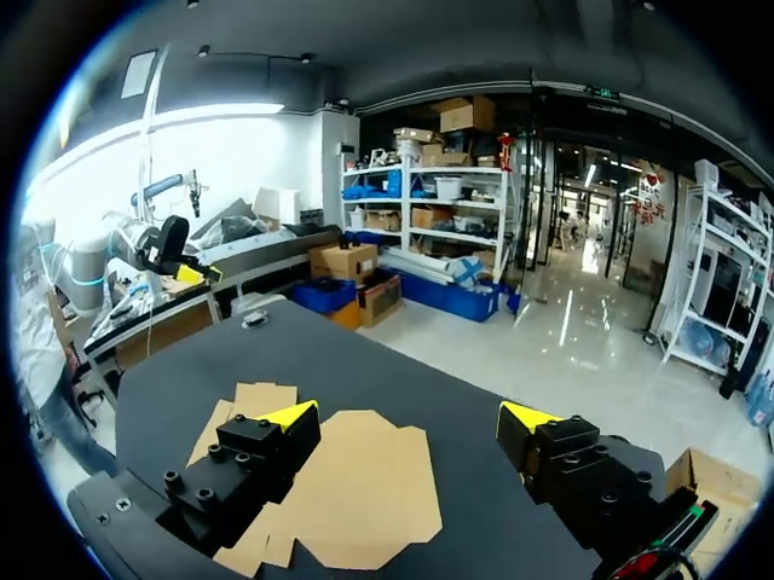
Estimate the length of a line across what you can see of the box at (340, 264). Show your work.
Real size ~ 60.8 cm
Edge pixels: (311, 266), (377, 263)
Size in pixels = sqrt((377 - 311)**2 + (266 - 263)**2) = 66 px
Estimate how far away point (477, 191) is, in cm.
239.4
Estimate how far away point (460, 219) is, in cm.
265.0
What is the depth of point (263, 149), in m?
2.503
